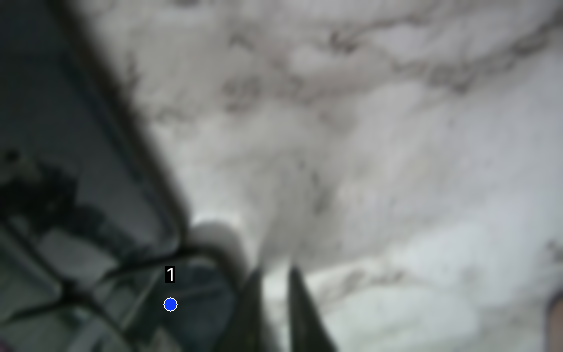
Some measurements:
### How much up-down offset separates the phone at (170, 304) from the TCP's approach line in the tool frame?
0.016 metres down

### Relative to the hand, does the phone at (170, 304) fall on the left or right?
left

